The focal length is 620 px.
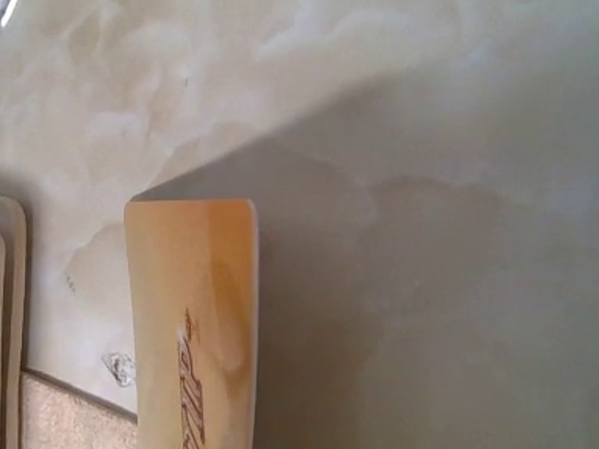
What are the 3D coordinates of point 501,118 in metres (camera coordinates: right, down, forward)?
(0.027, -0.014, 0.087)

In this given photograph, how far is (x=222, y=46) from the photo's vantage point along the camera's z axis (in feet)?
0.348

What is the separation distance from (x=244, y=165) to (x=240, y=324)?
32 millimetres

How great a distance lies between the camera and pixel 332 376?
0.102 metres

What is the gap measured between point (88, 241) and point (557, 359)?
0.089 metres

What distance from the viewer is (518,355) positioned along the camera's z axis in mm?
89

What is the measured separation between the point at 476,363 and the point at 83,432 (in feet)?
0.286

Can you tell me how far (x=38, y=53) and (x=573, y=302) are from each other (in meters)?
0.110

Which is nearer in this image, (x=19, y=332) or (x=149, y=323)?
(x=149, y=323)

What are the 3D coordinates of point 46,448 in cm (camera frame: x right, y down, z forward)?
(-6.0, 5.3, 13.7)

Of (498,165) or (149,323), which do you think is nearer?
(498,165)

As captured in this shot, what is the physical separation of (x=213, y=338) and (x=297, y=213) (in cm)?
2.6

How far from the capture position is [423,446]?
9.6 centimetres

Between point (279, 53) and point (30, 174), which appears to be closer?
point (279, 53)

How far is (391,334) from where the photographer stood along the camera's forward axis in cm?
9.7

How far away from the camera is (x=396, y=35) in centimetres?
9.3

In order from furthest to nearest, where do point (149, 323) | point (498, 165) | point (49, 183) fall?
point (49, 183) > point (149, 323) > point (498, 165)

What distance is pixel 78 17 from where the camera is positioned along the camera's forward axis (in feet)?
0.395

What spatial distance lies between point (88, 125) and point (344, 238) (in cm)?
5.9

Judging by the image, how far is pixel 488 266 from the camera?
90 millimetres

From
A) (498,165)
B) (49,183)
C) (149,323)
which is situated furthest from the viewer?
(49,183)

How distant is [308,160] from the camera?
10.1 cm

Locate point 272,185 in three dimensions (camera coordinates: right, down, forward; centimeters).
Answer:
(-0.5, -0.6, 10.4)
